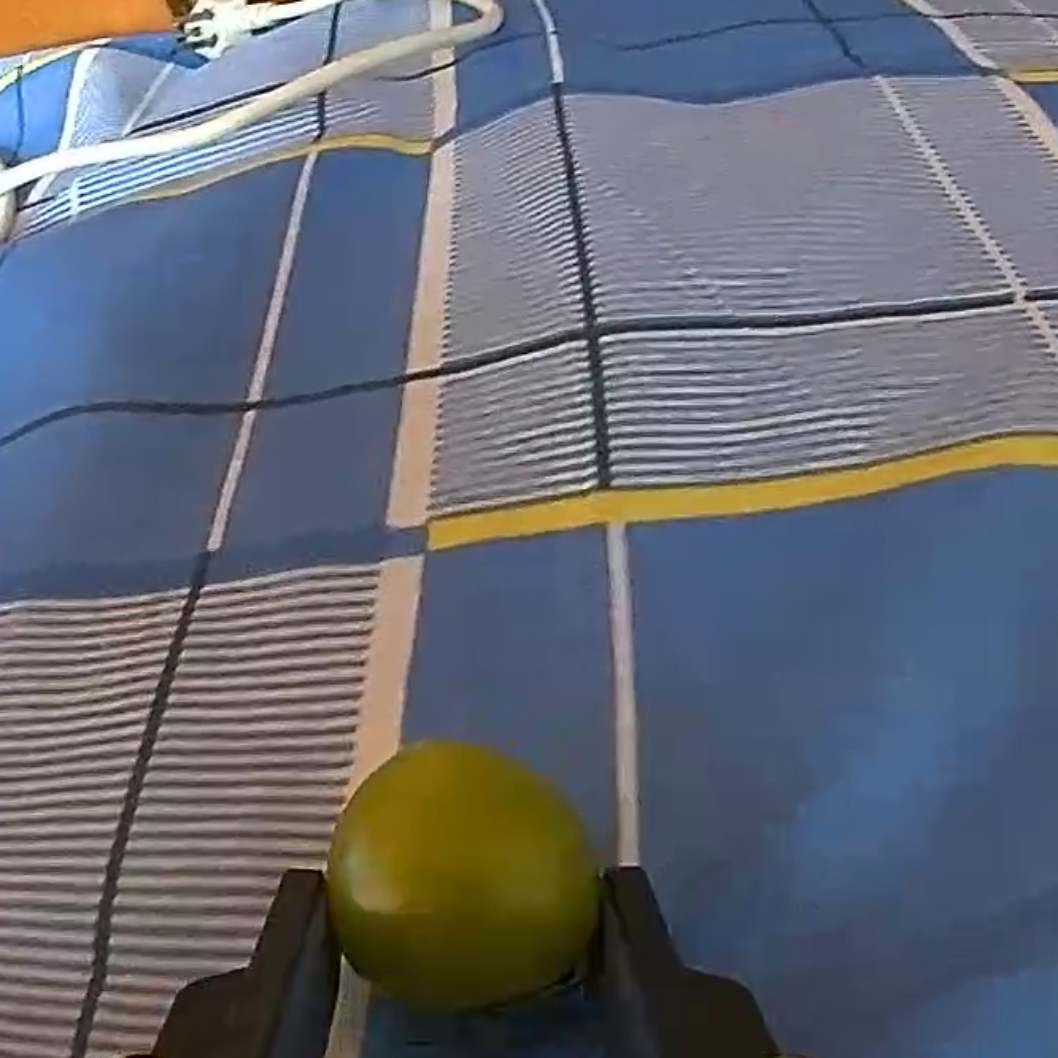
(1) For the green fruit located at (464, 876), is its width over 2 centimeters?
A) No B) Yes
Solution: B
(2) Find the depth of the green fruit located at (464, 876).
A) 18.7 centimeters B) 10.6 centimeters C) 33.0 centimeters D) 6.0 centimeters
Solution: B
